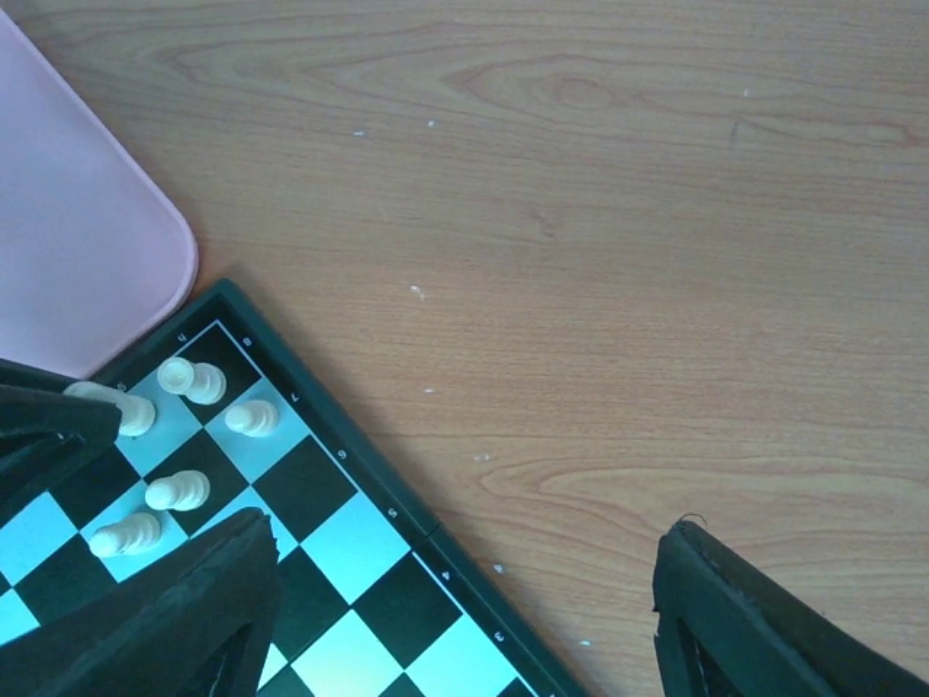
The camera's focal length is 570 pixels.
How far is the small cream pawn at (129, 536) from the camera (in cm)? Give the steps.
True size ≈ 2.6 cm
Edges: (93, 552), (159, 523)
Size in the image = sqrt((159 - 93)^2 + (552 - 523)^2) = 72 px
Distance = focal length * true size / size in the image = 570 * 2.6 / 72 = 20.6 cm
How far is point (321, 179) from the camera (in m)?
0.274
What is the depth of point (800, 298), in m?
0.270
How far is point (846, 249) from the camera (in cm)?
27.5
